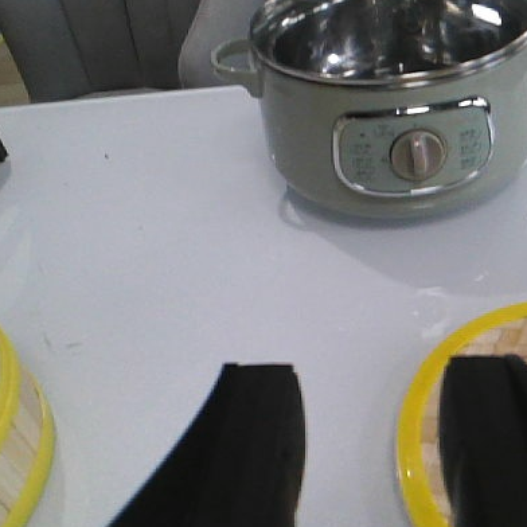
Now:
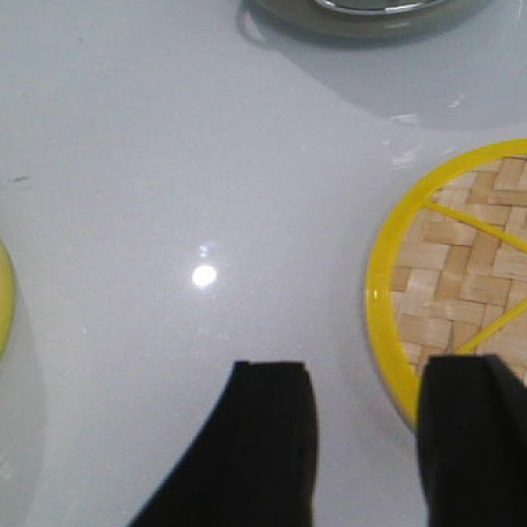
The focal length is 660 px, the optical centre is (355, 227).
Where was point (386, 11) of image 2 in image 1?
[411, 193]
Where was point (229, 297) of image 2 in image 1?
hidden
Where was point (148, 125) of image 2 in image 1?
[194, 296]
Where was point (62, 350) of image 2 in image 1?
[93, 507]
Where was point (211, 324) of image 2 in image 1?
hidden
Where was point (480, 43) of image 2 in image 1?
[498, 223]
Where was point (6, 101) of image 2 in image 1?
[69, 279]
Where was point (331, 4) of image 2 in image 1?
[362, 188]
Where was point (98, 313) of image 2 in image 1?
[132, 471]
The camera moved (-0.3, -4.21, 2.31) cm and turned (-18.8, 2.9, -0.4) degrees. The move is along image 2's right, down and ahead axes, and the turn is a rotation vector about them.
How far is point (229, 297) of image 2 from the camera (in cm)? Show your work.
In image 1: hidden, so can't triangulate
Depth by eye ≈ 40.3 cm
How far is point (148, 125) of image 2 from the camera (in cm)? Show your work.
In image 1: (194, 296)
Lens distortion: small
With the camera's turn undone = (194, 296) rotated by (18.8, -2.9, 0.4) degrees = (154, 75)
Shift in y = 75 − 125 = -50 px
Pixels from centre = 75 − 227 = -152 px
Depth = (focal length × move down − pixels from centre × move ahead) ÷ shift = (660 × (-4.21) − (-152) × 2.31) ÷ (-50) = (-2778.6 − (-351.12)) ÷ (-50) = -2427.48 ÷ (-50) = 48.5 cm
